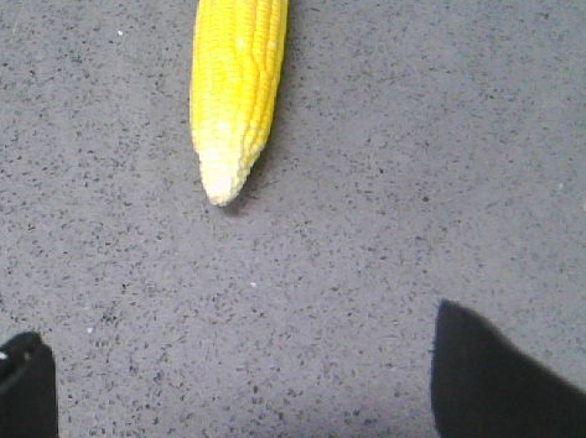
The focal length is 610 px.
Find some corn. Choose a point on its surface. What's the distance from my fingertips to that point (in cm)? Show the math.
Where the fingertips would meet: pixel (252, 371), depth ≈ 11.7 cm
Corn: pixel (242, 15), depth ≈ 32.3 cm
Ahead = object depth − fingertip depth = 32.3 − 11.7 = 20.6 cm
Right of the fingertips ≈ 0.0 cm
Down from the fingertips ≈ -13.2 cm
Distance = √(ahead² + right² + down²) = √(20.6² + 0.0² + (-13.2)²) = 24.5 cm
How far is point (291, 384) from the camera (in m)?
0.26
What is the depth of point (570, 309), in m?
0.29
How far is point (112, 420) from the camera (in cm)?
25.2
